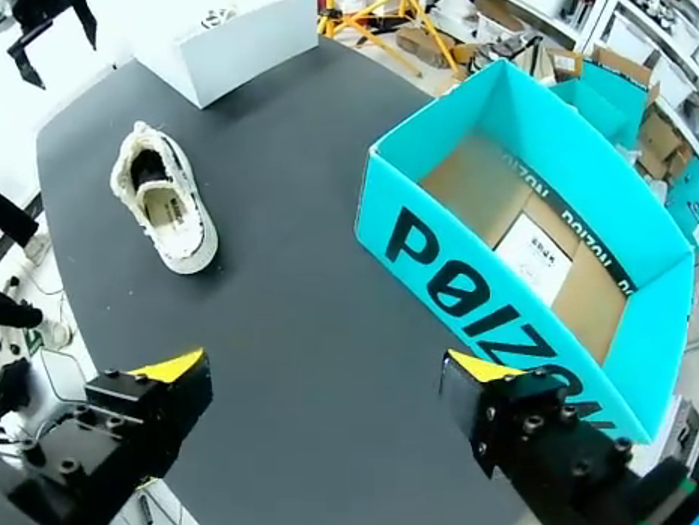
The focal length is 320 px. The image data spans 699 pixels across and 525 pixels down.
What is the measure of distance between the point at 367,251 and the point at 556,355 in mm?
242

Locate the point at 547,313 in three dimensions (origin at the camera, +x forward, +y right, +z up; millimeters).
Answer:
(198, 146, -39)

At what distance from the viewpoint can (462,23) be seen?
1.656 meters

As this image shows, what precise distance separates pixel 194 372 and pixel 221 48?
51.7cm

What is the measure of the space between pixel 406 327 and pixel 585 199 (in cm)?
32.3

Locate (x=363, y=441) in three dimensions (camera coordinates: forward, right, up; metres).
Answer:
(0.298, 0.017, -0.190)

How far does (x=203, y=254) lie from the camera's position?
339mm

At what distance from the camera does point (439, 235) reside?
244 mm

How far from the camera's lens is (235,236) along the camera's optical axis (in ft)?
1.238

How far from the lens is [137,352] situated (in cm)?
31.1

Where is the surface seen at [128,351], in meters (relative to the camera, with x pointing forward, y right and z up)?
(0.310, -0.270, -0.114)

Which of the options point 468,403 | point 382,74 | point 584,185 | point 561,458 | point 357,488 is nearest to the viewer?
point 561,458

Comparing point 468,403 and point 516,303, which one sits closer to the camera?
point 468,403

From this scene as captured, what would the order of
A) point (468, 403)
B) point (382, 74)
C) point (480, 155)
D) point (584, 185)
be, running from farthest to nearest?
point (382, 74)
point (480, 155)
point (584, 185)
point (468, 403)

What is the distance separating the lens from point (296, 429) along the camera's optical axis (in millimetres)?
299

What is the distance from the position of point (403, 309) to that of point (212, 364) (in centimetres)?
22.5

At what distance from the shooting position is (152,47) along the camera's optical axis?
41.0cm

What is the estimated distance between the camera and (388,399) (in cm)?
31.7

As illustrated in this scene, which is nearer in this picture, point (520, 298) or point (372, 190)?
point (520, 298)

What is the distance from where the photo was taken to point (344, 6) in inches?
65.82

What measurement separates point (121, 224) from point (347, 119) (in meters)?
0.386

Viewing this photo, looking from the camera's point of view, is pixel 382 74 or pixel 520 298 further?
pixel 382 74

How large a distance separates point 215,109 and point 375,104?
0.276m
